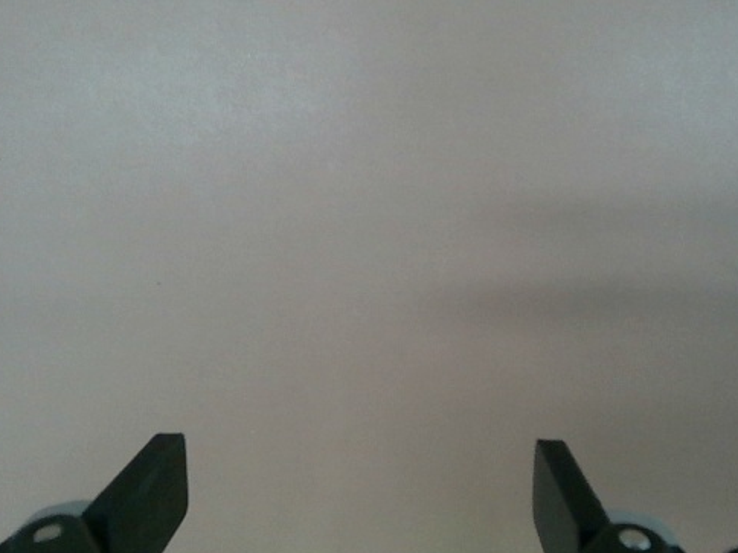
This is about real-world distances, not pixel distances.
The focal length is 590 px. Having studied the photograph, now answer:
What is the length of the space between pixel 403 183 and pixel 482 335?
182mm

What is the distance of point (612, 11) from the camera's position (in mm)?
552

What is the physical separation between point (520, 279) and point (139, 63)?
0.443m

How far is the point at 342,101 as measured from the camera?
584 mm

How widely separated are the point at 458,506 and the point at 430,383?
5.88 inches

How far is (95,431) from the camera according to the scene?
2.206 feet

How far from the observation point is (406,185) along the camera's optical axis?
0.598 meters

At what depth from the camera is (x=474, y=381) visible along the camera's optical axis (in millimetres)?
637

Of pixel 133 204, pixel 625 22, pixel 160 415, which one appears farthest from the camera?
pixel 160 415

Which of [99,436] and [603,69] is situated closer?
[603,69]

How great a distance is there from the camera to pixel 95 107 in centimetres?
59.8

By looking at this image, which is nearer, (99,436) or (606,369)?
(606,369)

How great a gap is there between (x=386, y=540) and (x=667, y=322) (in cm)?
39.3

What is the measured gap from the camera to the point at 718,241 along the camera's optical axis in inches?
23.28

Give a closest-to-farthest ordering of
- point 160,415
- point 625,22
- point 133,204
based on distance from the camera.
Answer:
point 625,22
point 133,204
point 160,415

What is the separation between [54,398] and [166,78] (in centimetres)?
36.9

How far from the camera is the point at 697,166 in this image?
0.578 m

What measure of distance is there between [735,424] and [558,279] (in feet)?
0.847

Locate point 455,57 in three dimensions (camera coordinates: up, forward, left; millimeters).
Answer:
(216, 569, -85)

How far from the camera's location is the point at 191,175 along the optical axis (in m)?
0.608

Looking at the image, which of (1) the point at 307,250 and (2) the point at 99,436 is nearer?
(1) the point at 307,250

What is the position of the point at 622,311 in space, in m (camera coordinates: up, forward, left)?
(-0.037, 0.612, -0.268)

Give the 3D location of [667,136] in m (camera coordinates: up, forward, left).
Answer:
(0.141, 0.573, -0.300)
